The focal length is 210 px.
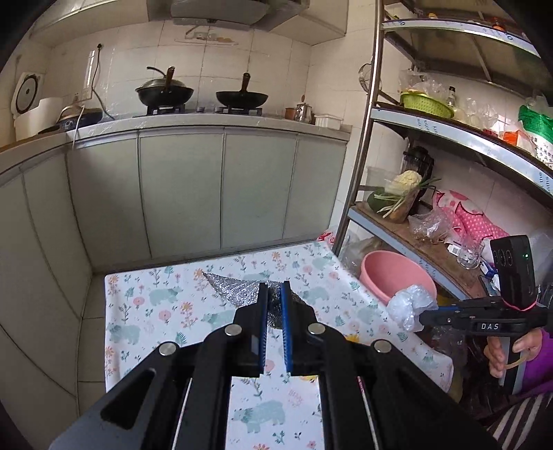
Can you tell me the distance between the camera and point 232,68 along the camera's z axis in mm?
1143

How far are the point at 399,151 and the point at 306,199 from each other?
63.2 cm

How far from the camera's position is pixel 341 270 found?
468mm

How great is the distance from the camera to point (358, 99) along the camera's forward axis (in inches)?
41.52

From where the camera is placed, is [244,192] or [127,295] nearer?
[127,295]

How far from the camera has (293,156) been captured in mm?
1103

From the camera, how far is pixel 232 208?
109.9 cm

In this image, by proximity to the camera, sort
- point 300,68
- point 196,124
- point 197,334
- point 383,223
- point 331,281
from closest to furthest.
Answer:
point 197,334 → point 331,281 → point 383,223 → point 196,124 → point 300,68

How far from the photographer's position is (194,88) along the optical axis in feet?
3.646

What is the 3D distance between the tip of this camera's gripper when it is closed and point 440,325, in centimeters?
20.9

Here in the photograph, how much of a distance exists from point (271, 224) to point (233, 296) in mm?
1121

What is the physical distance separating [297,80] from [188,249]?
1.497 meters

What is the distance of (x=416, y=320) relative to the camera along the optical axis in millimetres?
200

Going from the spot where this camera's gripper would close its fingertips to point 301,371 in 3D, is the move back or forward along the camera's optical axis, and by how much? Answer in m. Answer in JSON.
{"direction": "back", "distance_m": 0.064}

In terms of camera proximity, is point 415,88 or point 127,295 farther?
point 415,88

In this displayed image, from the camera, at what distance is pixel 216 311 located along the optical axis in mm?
336

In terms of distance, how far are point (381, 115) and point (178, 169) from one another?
0.858 m

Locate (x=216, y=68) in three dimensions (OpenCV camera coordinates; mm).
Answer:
(-406, -1153, 1094)

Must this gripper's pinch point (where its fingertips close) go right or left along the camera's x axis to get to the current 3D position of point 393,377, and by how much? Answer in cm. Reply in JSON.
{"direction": "right", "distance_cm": 3.9}

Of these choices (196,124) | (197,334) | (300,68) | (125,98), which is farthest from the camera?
(300,68)

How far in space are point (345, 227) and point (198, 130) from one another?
2.499 feet

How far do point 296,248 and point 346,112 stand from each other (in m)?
1.133

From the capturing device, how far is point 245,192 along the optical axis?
108.5 cm

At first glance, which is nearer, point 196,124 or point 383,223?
point 383,223

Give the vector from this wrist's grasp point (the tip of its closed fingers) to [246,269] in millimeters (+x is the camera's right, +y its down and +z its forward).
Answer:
(-58, 36, 305)

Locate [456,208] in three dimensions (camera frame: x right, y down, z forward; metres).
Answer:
(0.726, -0.107, 0.617)

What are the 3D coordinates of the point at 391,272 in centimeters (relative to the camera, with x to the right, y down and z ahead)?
(34.9, 11.0, 56.4)
